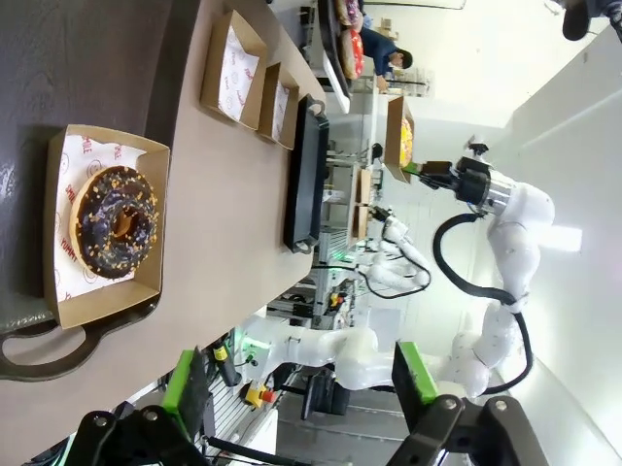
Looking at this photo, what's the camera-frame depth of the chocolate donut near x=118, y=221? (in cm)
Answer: About 26.1cm.
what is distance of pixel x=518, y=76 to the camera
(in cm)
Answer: It's roughly 380.9cm from the lens.
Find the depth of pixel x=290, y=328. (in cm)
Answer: About 103.1cm.
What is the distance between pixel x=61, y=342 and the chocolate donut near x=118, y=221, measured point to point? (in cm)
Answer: I'd say 11.4cm.
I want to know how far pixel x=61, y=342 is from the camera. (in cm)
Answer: About 23.0cm.
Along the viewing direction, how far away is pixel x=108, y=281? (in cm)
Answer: 28.0cm.
